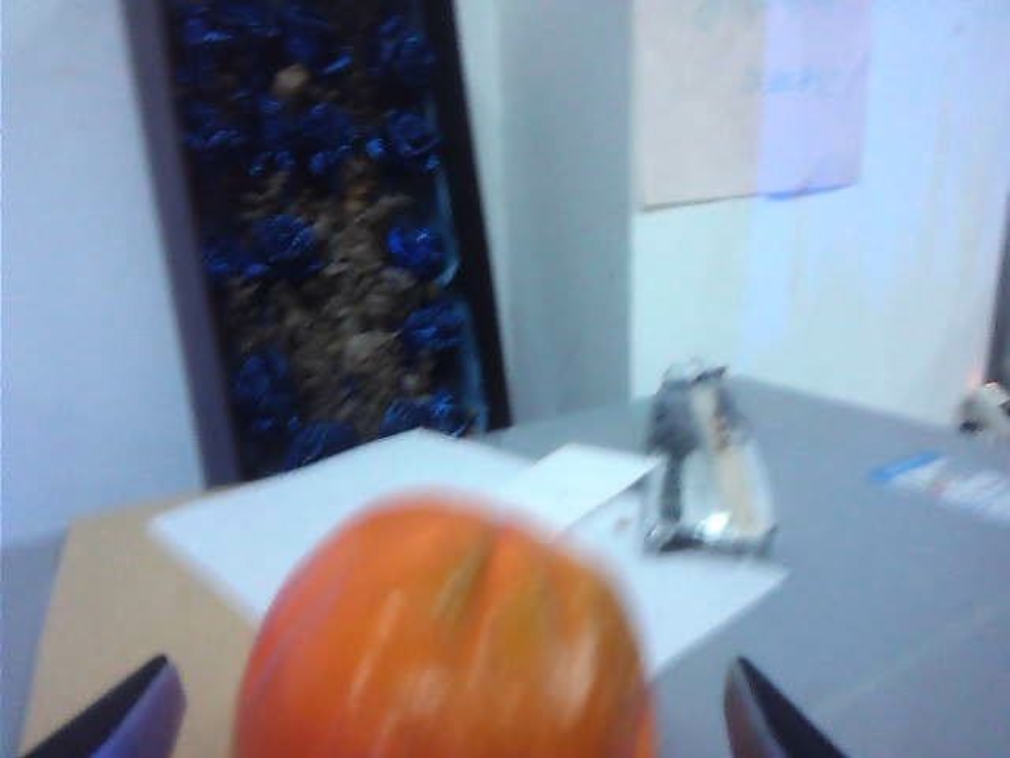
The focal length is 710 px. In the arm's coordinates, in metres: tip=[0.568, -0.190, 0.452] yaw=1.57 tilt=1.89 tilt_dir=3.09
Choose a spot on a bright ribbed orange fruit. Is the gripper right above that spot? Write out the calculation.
Bright ribbed orange fruit: pixel (436, 632)
Going straight down, the gripper lands at: (459, 750)
Gap right in the image ~ -0.004 m
Gap up in the image ~ 0.015 m
Image right, in the arm's axes = (cos(yaw), sin(yaw)) = (cos(1.57), sin(1.57)) = (0.001, 1.000)
Image up, in the arm's axes = (-sin(yaw), cos(yaw)) = (-1.000, 0.001)
Move = gap right * image right + gap up * image up = -0.004 * (0.001, 1.000) + 0.015 * (-1.000, 0.001) = (-0.015, -0.004) m
Goal = tip + move = (0.568, -0.190) + (-0.015, -0.004) = (0.553, -0.194) m
Length of the move = sqrt((-0.015)**2 + (-0.004)**2) = 0.016 m
Lined up (within 0.02 m)? 0.016 < 0.02, so yes
